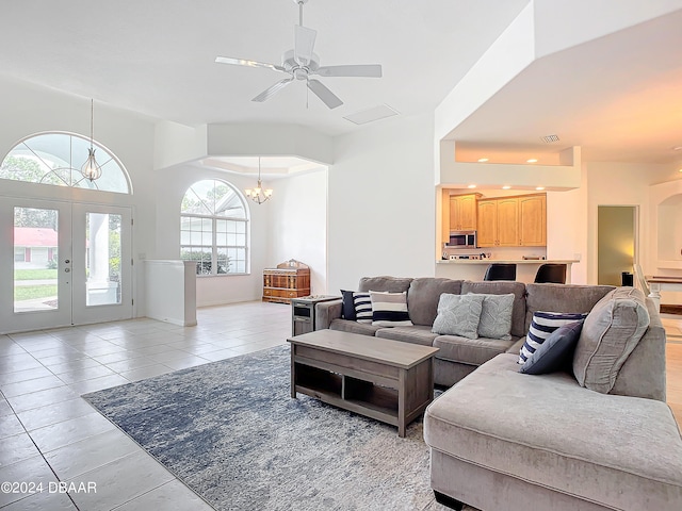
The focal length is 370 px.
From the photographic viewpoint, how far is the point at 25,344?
4.90 metres

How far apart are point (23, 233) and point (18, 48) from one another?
3.12 meters

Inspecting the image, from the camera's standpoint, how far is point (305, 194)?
929 centimetres

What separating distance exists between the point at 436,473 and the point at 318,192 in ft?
25.6

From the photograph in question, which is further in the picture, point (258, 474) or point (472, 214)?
point (472, 214)

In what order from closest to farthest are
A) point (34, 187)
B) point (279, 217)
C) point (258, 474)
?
point (258, 474), point (34, 187), point (279, 217)

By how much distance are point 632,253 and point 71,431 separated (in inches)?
408

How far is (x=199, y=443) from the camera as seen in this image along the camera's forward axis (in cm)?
239

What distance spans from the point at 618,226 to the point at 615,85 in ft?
21.8

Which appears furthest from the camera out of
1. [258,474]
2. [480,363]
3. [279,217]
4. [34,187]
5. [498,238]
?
[279,217]

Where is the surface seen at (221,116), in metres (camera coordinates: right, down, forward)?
(-1.83, -2.12, 5.57)

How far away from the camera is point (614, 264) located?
8516 millimetres

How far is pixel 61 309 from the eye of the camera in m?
5.99

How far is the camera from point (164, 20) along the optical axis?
3.20 meters

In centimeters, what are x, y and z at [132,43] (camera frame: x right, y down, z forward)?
(-203, -207, 355)

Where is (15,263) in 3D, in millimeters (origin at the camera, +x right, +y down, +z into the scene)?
(-4926, 121, 5527)

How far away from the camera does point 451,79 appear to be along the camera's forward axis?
171 inches

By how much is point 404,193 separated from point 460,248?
295cm

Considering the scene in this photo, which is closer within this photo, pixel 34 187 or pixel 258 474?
pixel 258 474

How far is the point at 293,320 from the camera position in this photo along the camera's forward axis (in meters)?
4.54

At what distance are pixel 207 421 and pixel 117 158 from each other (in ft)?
19.3

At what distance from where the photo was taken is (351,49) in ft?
11.9

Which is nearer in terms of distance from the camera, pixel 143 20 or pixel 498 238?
pixel 143 20
